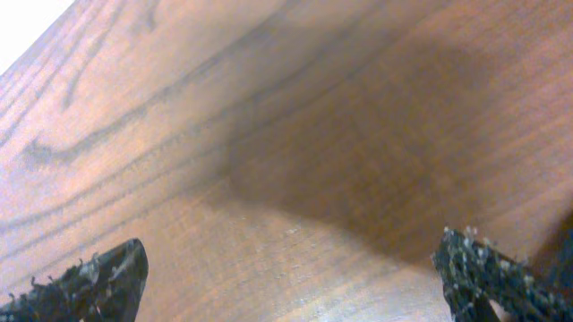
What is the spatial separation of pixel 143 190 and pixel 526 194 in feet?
0.570

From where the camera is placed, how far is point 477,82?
4.47 inches

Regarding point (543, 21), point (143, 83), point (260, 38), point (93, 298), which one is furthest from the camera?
point (143, 83)

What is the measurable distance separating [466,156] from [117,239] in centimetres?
17.6

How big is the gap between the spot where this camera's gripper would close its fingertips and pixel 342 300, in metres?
0.044

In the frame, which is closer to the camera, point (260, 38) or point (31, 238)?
point (260, 38)

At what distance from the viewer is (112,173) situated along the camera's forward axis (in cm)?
16.6

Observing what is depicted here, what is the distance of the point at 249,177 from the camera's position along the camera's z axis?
0.140 m

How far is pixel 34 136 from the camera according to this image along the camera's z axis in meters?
0.189

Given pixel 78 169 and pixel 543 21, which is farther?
pixel 78 169

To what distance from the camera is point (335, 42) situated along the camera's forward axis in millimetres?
133

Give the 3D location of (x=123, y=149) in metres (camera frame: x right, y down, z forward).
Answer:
(-0.092, -0.006, 0.165)

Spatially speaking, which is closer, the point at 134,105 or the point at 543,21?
the point at 543,21

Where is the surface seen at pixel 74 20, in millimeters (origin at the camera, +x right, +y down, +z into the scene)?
(-136, -91, 187)

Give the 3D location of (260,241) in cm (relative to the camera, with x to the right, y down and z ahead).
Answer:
(-1.1, 3.8, 13.5)

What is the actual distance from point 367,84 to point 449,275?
0.080 meters

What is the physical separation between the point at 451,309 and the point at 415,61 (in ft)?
0.305

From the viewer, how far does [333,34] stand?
0.437 ft

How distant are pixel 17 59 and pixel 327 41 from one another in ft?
0.709

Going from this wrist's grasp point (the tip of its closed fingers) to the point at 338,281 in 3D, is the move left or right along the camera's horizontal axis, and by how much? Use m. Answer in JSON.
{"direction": "right", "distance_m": 0.023}

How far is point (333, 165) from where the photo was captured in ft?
0.420

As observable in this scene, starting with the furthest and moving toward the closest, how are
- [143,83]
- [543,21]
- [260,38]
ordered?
[143,83] → [260,38] → [543,21]

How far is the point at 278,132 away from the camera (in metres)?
0.137

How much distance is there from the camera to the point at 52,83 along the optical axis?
18.8 centimetres

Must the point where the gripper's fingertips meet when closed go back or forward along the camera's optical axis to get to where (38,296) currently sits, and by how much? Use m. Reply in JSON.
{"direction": "back", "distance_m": 0.036}

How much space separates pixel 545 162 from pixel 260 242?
0.117 meters

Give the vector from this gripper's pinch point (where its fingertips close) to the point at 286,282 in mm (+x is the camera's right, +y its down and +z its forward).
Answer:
(1, 20, 35)
